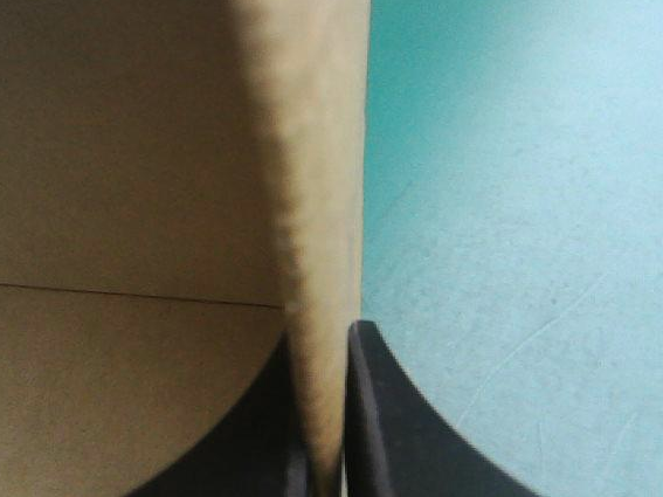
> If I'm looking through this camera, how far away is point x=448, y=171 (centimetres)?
27.7
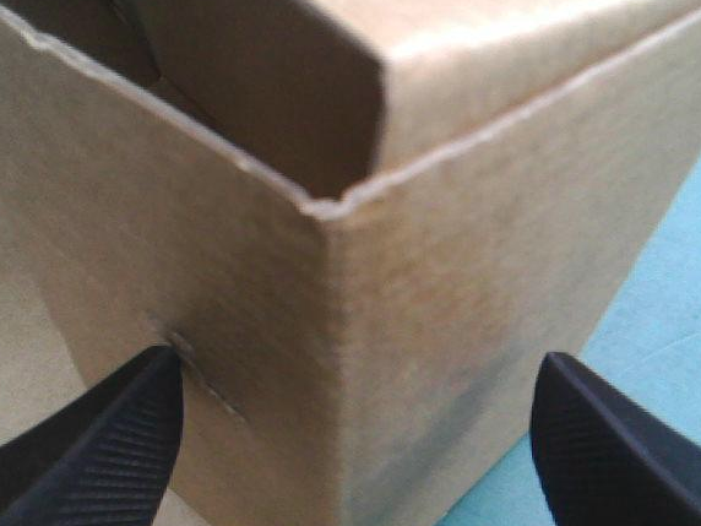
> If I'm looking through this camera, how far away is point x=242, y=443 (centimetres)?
13.8
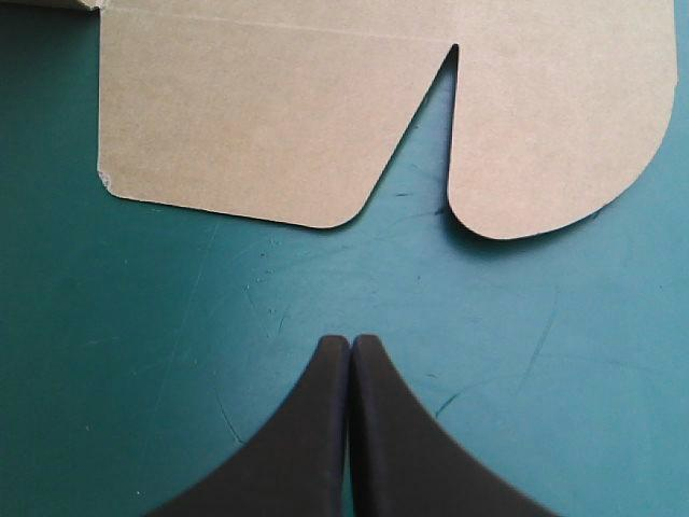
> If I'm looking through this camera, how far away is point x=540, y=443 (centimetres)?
18.7
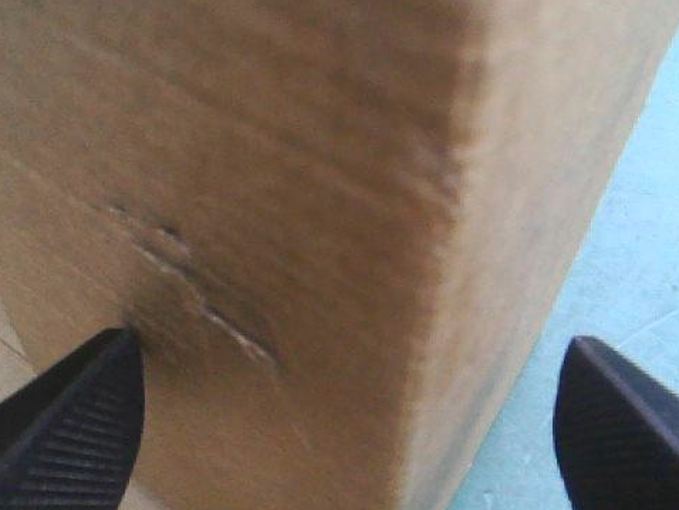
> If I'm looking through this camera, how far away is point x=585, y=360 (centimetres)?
11.0
